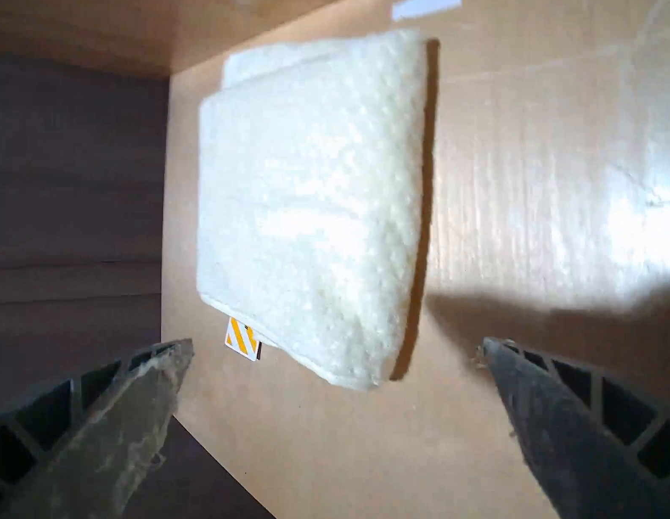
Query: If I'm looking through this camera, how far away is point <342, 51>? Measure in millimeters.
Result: 214 mm
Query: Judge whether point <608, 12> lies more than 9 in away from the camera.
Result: No
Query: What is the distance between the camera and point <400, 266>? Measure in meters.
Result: 0.202 m
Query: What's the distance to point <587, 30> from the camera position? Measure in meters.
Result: 0.150 m
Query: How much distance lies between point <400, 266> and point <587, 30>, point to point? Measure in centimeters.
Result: 13.2 cm
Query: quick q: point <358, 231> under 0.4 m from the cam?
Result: Yes
